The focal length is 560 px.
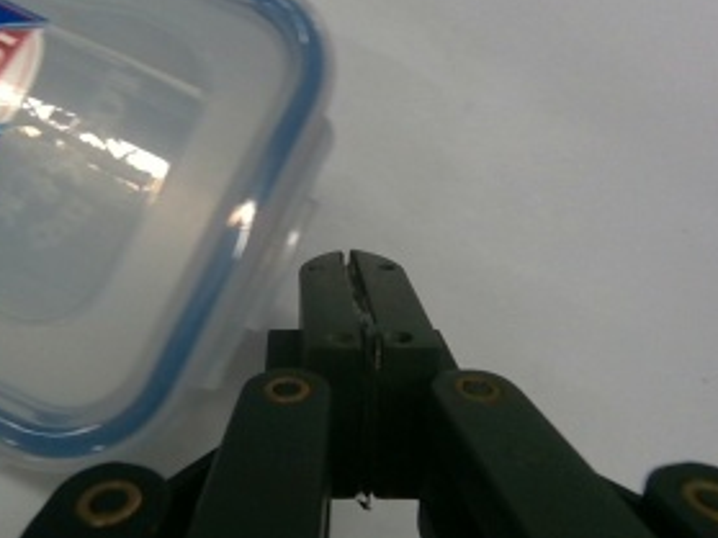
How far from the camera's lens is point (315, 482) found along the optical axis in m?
0.055

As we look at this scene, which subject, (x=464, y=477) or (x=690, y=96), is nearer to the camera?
(x=464, y=477)

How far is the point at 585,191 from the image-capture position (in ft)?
0.657

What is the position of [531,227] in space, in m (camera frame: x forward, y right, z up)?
(0.194, 0.057, 0.014)

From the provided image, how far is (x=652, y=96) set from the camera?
213 mm

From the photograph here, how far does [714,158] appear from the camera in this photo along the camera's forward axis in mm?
212

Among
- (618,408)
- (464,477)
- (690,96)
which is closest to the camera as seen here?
(464,477)

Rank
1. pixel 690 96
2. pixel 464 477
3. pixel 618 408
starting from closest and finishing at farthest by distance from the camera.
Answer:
pixel 464 477, pixel 618 408, pixel 690 96

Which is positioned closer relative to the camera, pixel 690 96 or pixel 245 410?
pixel 245 410

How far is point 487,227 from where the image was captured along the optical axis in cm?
19.1

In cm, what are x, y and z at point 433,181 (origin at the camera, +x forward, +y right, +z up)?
(19.1, 2.4, 2.9)

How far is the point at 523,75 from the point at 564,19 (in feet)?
0.097

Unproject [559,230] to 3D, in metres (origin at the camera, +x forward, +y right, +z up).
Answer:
(0.195, 0.067, 0.013)

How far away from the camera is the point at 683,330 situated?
19.7 centimetres

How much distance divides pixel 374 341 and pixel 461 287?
107mm

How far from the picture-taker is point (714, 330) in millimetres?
199

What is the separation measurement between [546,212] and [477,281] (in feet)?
0.116

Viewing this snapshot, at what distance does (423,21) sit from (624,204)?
9.5 centimetres

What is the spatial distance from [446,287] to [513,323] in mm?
24

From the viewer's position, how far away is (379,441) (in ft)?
0.266

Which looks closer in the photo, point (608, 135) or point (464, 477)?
point (464, 477)

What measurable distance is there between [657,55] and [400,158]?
107 millimetres

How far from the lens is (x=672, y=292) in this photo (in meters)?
0.199
